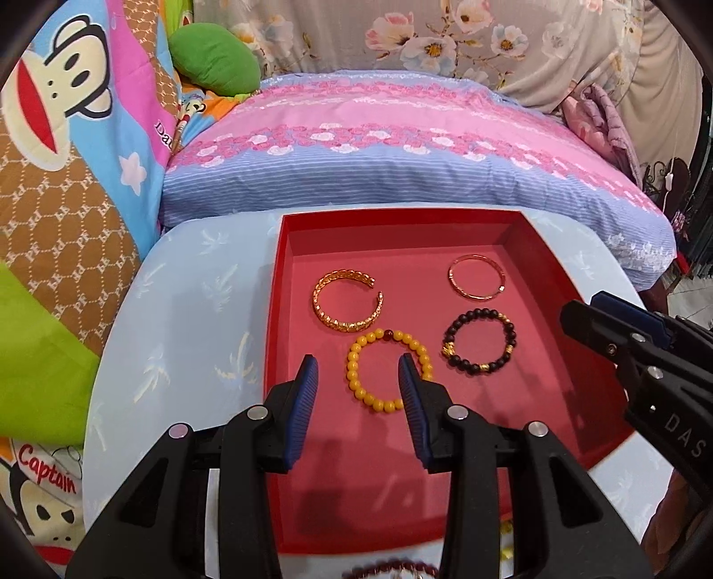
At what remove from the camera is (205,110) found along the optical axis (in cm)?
45.2

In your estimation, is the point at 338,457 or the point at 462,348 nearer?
the point at 338,457

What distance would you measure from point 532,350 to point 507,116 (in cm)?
77.9

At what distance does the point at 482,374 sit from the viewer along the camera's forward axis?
18.5 centimetres

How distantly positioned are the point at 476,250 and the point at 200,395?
28.9 cm

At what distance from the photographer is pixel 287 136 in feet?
1.23

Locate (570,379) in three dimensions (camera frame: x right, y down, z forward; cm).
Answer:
(18.5, 7.8, 17.4)

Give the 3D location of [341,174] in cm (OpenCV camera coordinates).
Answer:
(-2.0, -14.9, 33.4)

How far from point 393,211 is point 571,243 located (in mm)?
267

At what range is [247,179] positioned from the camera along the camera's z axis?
0.33 meters

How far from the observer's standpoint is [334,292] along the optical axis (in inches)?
9.09

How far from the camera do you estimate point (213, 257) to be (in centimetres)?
26.3

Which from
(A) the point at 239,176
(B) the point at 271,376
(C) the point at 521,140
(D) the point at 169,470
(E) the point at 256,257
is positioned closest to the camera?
(D) the point at 169,470

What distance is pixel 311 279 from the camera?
0.24 m

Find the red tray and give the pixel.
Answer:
(285, 285)

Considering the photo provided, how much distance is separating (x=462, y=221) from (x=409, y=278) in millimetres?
79

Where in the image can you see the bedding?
(45,472)

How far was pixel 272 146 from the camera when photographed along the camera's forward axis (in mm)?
352

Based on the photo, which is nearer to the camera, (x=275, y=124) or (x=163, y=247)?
(x=163, y=247)
